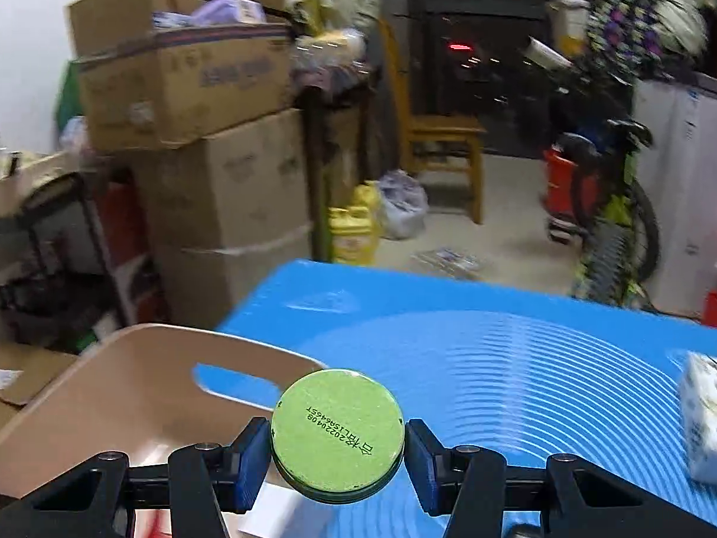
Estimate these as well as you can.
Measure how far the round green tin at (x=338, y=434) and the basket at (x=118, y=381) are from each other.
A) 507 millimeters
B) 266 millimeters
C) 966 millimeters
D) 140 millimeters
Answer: B
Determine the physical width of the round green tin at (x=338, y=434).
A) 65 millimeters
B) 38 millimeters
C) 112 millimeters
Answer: B
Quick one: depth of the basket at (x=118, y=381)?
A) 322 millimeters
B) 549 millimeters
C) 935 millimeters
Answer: A
